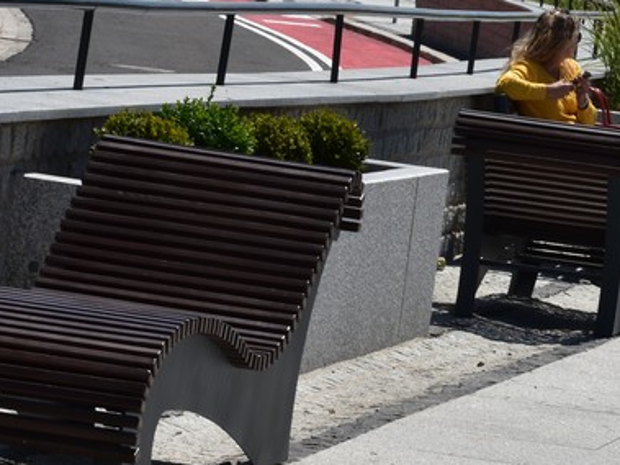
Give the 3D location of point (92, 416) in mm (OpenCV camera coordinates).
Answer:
(-573, 485, 6130)

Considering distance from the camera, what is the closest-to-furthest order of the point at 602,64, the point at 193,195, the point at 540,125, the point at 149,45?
the point at 193,195 → the point at 540,125 → the point at 149,45 → the point at 602,64

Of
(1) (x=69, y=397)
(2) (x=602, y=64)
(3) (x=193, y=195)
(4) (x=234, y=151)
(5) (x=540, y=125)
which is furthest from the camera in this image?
(2) (x=602, y=64)

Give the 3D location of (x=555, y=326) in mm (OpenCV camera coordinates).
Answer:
(1205, 463, 11243)

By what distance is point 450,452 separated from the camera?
7629mm

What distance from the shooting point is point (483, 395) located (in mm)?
8838

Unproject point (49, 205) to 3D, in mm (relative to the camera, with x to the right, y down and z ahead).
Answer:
(-932, -98, 8301)

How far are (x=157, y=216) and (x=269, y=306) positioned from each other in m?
0.50

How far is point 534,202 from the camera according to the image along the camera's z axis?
11.1m

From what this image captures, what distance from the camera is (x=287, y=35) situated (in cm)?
1626

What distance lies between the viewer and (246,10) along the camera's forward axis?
11.4 metres

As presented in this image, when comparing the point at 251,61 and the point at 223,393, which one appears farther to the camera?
the point at 251,61

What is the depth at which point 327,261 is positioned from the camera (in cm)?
906

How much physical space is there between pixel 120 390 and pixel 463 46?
60.5ft

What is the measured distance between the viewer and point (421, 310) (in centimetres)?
1026

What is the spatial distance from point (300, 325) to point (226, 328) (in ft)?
1.96

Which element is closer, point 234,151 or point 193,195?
point 193,195

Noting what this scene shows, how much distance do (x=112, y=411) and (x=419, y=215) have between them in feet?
13.1

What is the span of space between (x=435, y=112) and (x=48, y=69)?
8.00 feet

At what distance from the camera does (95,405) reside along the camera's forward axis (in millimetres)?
6113

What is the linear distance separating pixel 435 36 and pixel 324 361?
11.8m

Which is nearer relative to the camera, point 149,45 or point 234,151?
point 234,151

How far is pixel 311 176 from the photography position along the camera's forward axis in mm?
7399
